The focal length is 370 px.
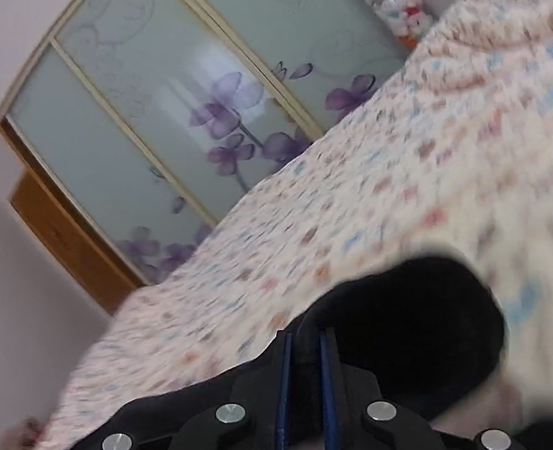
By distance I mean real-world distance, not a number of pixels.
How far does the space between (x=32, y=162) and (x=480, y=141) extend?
9.272 ft

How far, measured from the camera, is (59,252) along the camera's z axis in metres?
3.214

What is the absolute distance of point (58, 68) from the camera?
2.073 m

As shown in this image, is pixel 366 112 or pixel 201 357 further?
pixel 366 112

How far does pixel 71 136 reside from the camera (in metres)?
2.248

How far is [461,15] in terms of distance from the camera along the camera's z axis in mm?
698

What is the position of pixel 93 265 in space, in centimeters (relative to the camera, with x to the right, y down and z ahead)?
(-173.3, 35.8, 319.8)

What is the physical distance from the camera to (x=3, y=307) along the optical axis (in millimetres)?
2444

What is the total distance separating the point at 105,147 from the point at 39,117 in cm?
63.8

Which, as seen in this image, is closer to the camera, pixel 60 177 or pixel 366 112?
pixel 366 112

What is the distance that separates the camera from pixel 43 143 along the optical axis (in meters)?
2.282

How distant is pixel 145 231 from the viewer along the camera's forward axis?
246.5 cm

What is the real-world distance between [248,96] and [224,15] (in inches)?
20.81

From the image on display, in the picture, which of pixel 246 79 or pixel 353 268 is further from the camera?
pixel 246 79

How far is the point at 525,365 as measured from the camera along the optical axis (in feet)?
0.553

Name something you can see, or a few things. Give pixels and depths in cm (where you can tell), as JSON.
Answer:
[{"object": "pants", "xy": [414, 325]}, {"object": "bedspread", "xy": [546, 127], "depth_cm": 29.1}, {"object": "wardrobe", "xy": [187, 97], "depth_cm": 211.3}]

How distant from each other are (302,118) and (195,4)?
969 mm

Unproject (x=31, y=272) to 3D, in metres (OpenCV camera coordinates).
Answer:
(-2.339, 0.404, 2.951)
